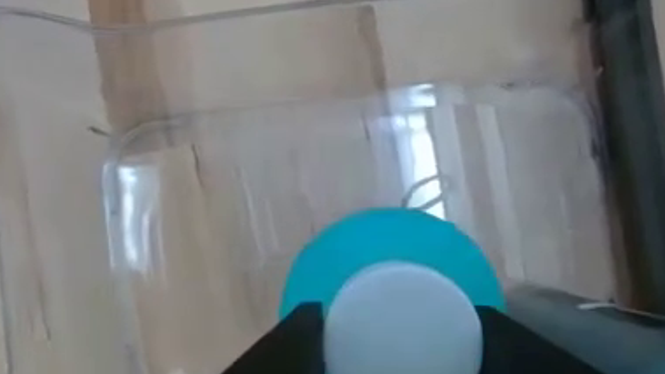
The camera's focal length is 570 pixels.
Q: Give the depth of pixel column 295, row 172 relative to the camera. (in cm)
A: That's 26.7 centimetres.
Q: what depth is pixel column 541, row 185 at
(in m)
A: It's roughly 0.261 metres from the lens.
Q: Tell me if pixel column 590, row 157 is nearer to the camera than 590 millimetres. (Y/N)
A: Y
